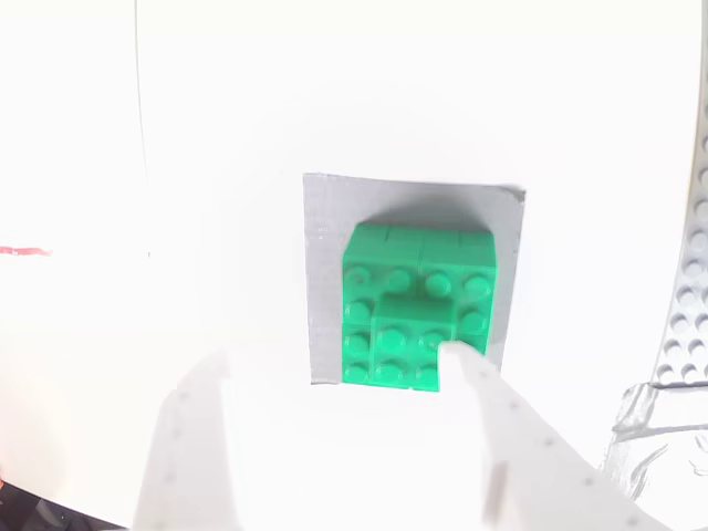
Input: Can you estimate how far the spot at pixel column 436, row 50 is from the green Lego brick at column 415, row 303?
Output: 2.1 in.
Input: From the camera, how far is the green Lego brick at column 415, row 303?
Output: 4.8 in.
Input: Range to the spot at pixel column 436, row 50?
Output: 4.9 in.
Input: the depth at the spot at pixel column 34, row 228?
Output: 5.9 in.
Input: Calculate the distance from the spot at pixel column 188, row 224 to the spot at pixel column 96, row 81.
Output: 1.8 in.
Input: what depth is the spot at pixel column 688, row 301 at
Output: 5.4 in.
Input: depth of the spot at pixel column 342, row 65
Output: 5.0 in.
Input: distance camera the spot at pixel column 96, row 81
Output: 5.2 in.
